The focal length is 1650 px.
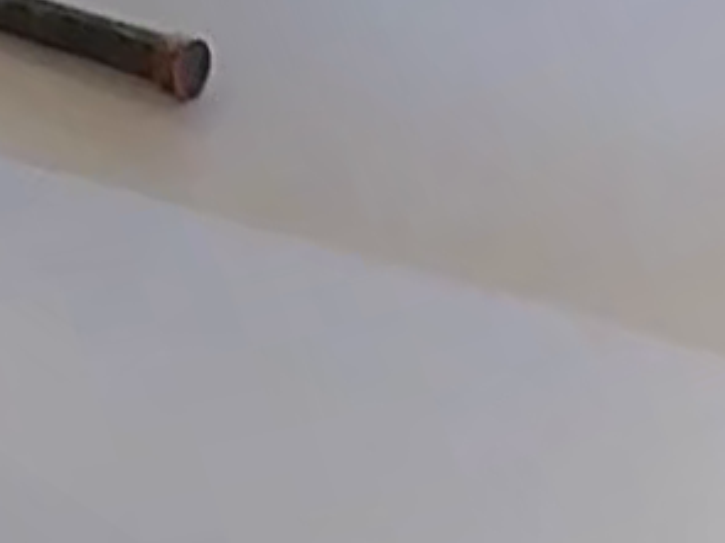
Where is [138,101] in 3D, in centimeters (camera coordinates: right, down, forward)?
(-13.4, -10.1, 99.8)

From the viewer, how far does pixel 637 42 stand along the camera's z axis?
1170 mm

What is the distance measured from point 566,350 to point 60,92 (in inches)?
14.70

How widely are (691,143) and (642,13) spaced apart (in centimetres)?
9.6

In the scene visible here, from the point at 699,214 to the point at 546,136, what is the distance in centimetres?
12.1

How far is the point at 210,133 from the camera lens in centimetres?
99.5

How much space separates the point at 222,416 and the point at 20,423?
108mm

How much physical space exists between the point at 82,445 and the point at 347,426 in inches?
5.48

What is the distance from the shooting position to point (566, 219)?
1.164m

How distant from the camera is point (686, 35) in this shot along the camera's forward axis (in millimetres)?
1158

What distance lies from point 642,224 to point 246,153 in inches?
13.00

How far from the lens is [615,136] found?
1.197m

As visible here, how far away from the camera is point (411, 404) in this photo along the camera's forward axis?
0.800 m

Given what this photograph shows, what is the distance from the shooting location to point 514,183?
1176 millimetres

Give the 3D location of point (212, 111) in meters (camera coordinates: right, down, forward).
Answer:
(-0.089, -0.094, 0.992)

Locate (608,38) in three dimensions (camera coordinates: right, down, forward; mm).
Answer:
(173, -164, 1189)

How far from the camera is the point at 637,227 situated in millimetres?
1195

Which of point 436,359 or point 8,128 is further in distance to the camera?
point 8,128

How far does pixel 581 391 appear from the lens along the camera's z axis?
0.778 m
